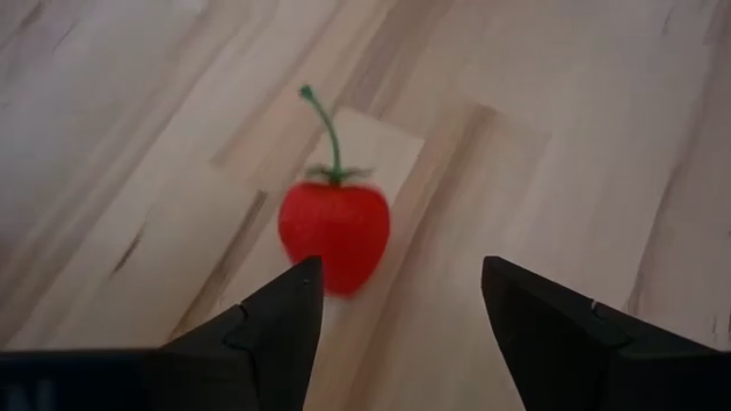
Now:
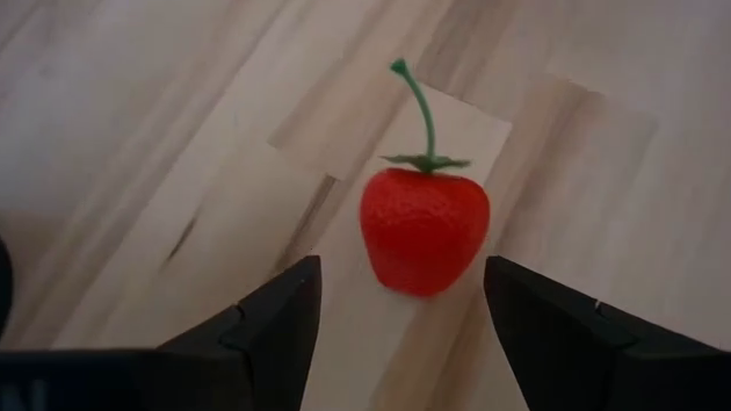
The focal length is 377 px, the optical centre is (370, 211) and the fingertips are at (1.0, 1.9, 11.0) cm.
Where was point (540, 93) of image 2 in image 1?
[449, 112]
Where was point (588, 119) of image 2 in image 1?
[492, 134]
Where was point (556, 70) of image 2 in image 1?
[464, 91]
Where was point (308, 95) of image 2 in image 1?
[246, 119]
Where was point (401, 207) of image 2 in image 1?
[314, 215]
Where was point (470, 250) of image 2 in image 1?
[373, 249]
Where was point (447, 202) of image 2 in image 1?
[352, 210]
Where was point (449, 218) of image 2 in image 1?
[355, 224]
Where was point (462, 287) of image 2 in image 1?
[379, 285]
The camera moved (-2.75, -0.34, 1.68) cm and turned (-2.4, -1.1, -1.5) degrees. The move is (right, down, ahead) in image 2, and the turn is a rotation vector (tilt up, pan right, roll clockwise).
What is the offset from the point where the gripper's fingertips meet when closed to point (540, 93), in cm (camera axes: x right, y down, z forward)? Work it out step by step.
Same point in image 1: (449, 112)
Lens distortion: small
Corrected for the turn = (449, 112) rotated by (2.4, 1.1, 1.5) degrees = (460, 97)
Disparity in x = 460 - 540 = -80 px
Pixels from centre = 460 - 370 = 90 px
Depth = (focal length * move right - pixels from centre * move ahead) / disparity = (377 * (-2.75) - 90 * 1.68) / (-80) = (-1036.75 - 151.2) / (-80) = -1187.95 / (-80) = 14.8 cm
Right of the camera = (x - centre x) * depth / focal length = (540 - 370) * 14.8 / 377 = 6.7 cm
Down from the camera = (y - centre y) * depth / focal length = (93 - 211) * 14.8 / 377 = -4.6 cm
From the fingertips = (right, down, depth) - fingertips = (6.7, -4.6, 14.8) - (1.0, 1.9, 11.0) = (5.7, -6.5, 3.8) cm
Is that point where the fingertips would close? no
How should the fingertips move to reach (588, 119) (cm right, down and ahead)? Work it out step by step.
Same point in image 1: (492, 134)
Lens distortion: small
Corrected for the turn = (492, 134) rotated by (2.4, 1.1, 1.5) degrees = (503, 120)
Disparity in x = 503 - 588 = -85 px
Pixels from centre = 503 - 370 = 133 px
Depth = (focal length * move right - pixels from centre * move ahead) / disparity = (377 * (-2.75) - 133 * 1.68) / (-85) = (-1036.75 - 223.44) / (-85) = -1260.19 / (-85) = 14.8 cm
Right of the camera: about 8.7 cm
Down from the camera: about -3.7 cm
From the fingertips = (right, down, depth) - fingertips = (8.7, -3.7, 14.8) - (1.0, 1.9, 11.0) = (7.7, -5.6, 3.8) cm
Is that point where the fingertips would close? no
